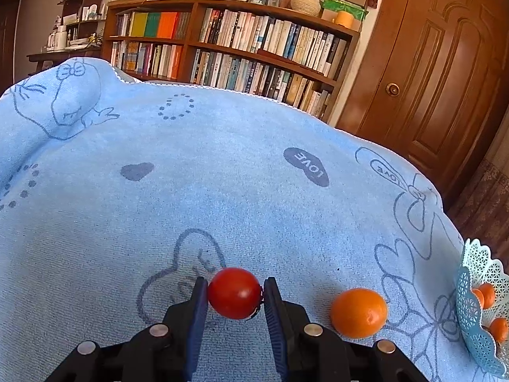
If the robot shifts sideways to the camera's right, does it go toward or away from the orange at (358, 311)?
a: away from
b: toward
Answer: b
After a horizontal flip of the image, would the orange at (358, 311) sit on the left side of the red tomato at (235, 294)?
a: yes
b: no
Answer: a
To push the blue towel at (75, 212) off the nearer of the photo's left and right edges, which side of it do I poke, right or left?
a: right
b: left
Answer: a
